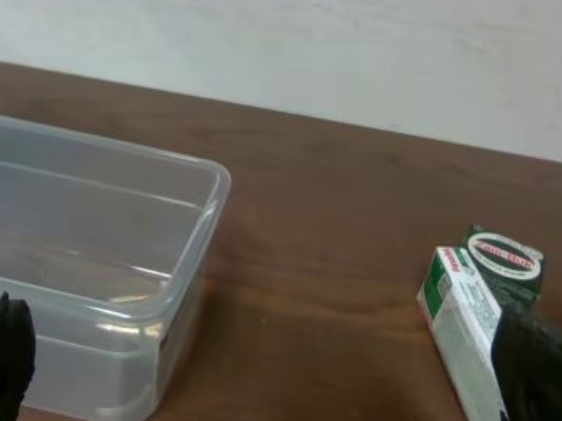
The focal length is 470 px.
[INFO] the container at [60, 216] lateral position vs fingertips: 5.8 inches to the left.
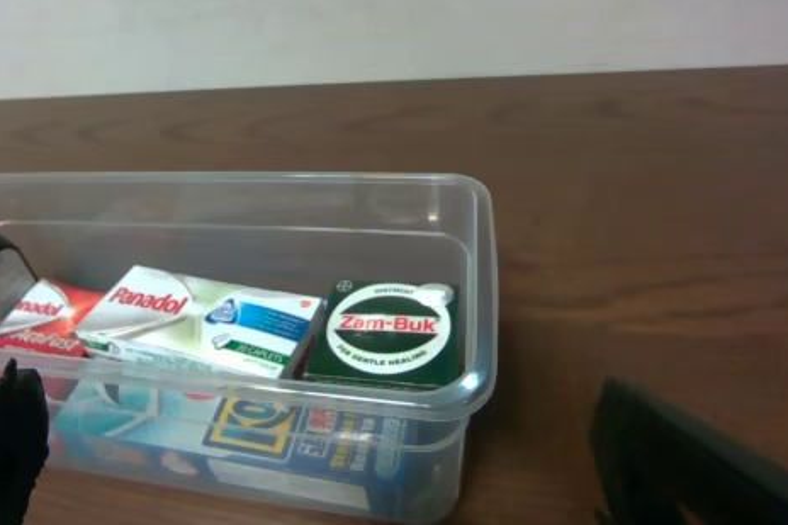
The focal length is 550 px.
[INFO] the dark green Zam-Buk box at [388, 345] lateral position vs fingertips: 1.2 inches to the right.
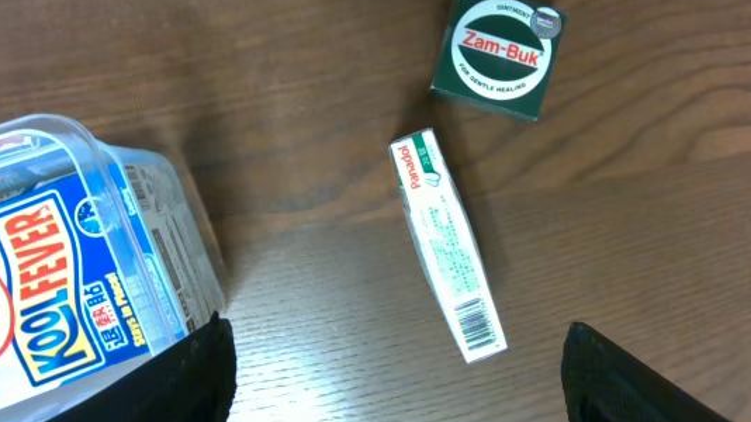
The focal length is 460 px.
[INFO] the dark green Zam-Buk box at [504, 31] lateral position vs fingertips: 2.2 inches to the right.
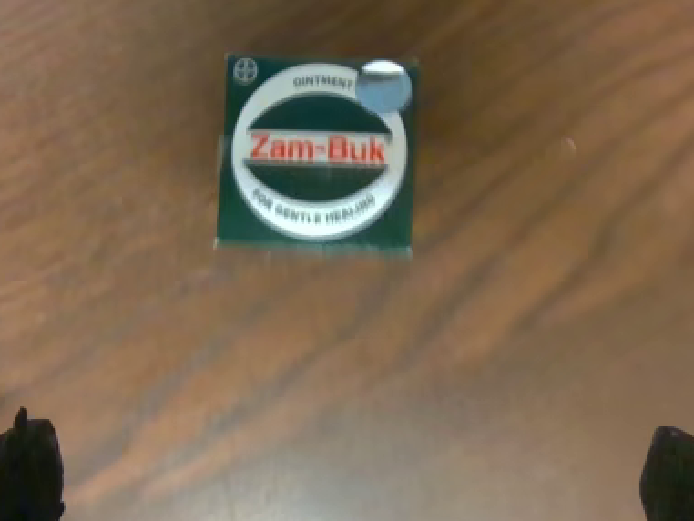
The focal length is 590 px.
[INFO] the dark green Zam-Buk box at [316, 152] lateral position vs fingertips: 0.4 inches to the left.
